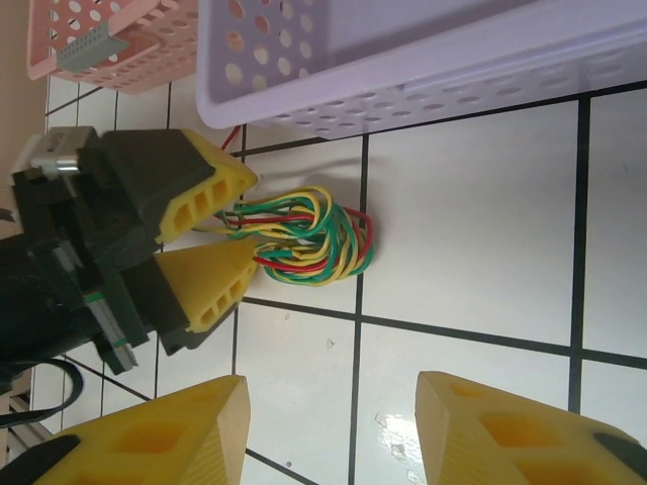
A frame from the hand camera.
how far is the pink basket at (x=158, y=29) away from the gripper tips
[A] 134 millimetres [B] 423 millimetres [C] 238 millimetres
[C]
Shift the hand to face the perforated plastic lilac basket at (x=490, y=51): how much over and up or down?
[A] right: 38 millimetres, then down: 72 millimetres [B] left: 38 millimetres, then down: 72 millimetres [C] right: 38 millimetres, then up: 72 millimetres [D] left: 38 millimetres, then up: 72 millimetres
[C]
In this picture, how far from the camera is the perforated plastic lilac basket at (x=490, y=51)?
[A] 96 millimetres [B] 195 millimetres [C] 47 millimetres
[A]
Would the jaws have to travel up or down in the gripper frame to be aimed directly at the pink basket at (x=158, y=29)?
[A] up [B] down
[A]
